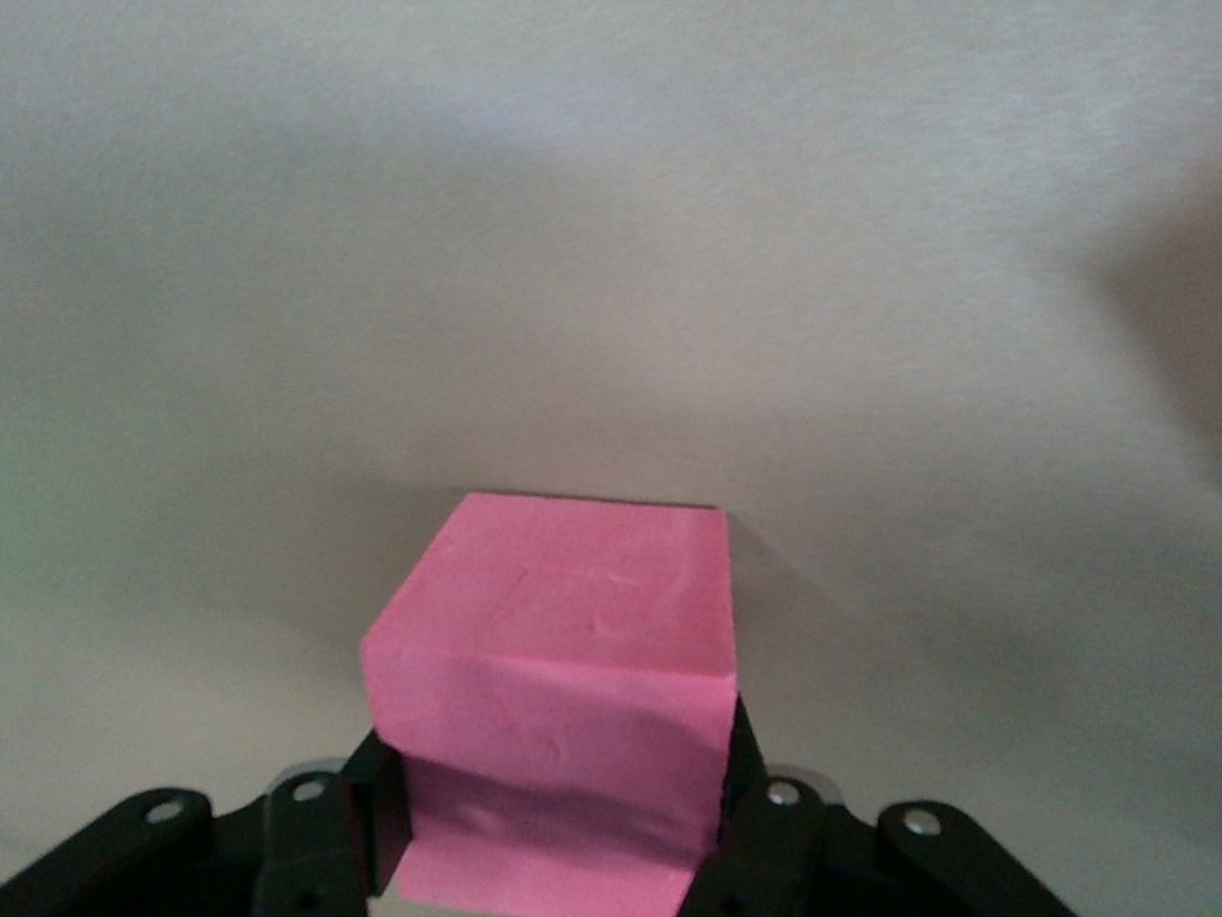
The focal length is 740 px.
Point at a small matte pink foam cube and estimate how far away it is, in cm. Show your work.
Pixel: (548, 658)
Opposite edges: (368, 697), (732, 718)
Apparent size = sqrt((732 - 368)**2 + (718 - 697)**2) = 365 px
True size ~ 5.8 cm
Distance = focal length * true size / apparent size = 740 * 5.8 / 365 = 11.8 cm
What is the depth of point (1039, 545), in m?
0.159
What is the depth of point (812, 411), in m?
0.156
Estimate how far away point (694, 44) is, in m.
0.134
